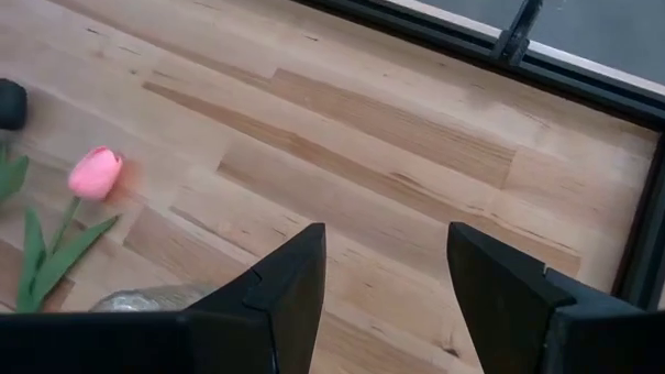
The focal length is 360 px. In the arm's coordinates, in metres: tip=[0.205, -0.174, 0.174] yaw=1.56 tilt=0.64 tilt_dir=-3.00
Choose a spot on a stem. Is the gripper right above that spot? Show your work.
Stem: pixel (69, 212)
Where the gripper would land: (397, 260)
Gap right in the picture: about -0.293 m
Gap up in the picture: about 0.040 m
Picture right, in the arm's axes = (cos(yaw), sin(yaw)) = (cos(1.56), sin(1.56)) = (0.011, 1.000)
Picture up, in the arm's axes = (-sin(yaw), cos(yaw)) = (-1.000, 0.011)
Move = gap right * picture right + gap up * picture up = -0.293 * (0.011, 1.000) + 0.040 * (-1.000, 0.011) = (-0.043, -0.293) m
Goal = tip + move = (0.205, -0.174) + (-0.043, -0.293) = (0.162, -0.467) m
Length of the move = sqrt((-0.043)^2 + (-0.293)^2) = 0.296 m
Lined up (within 0.02 m)? 0.296 >= 0.02, so no
